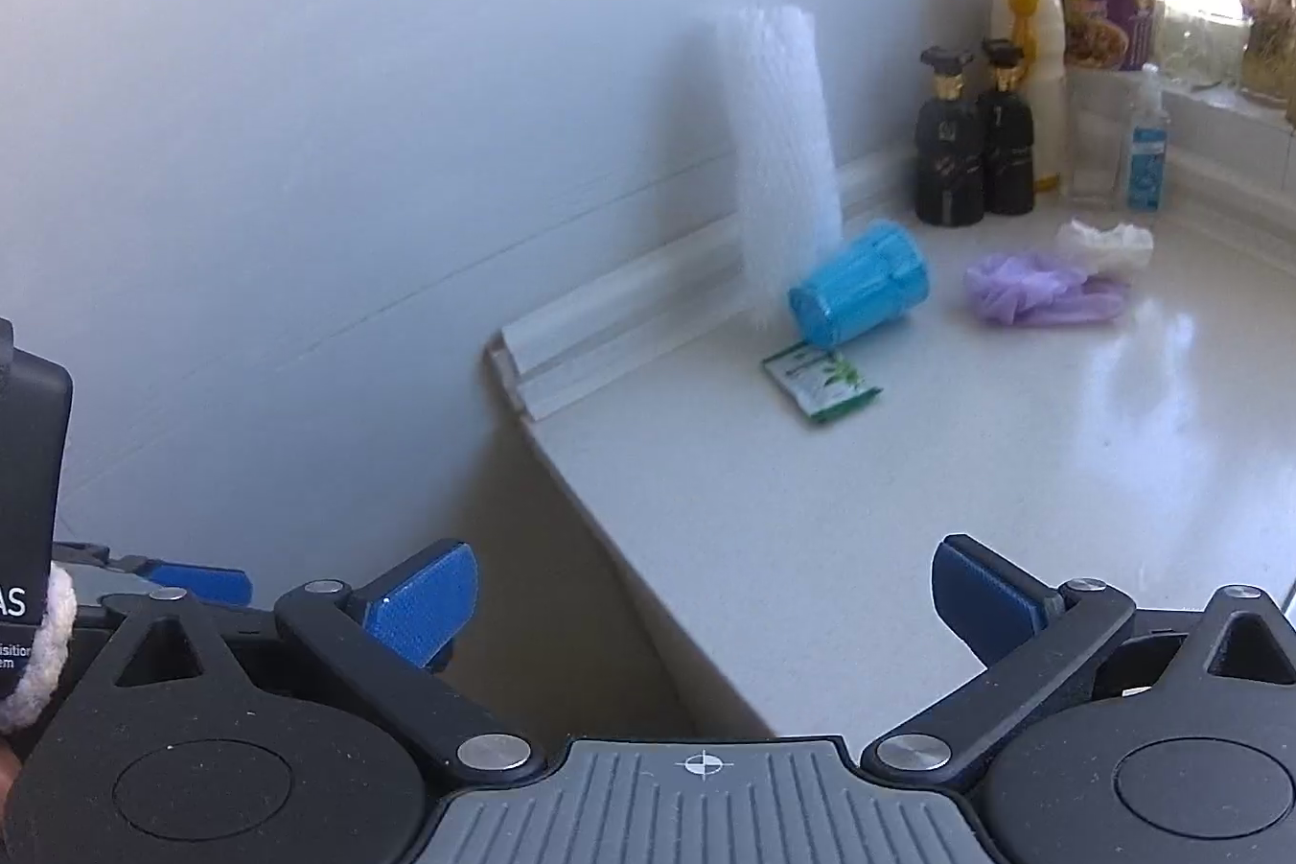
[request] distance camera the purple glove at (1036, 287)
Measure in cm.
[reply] roughly 45.1 centimeters
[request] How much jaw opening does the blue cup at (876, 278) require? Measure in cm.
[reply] roughly 5.3 centimeters
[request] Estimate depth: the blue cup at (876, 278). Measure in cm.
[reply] roughly 45.4 centimeters
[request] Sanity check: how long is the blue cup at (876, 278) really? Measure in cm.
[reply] roughly 9.6 centimeters
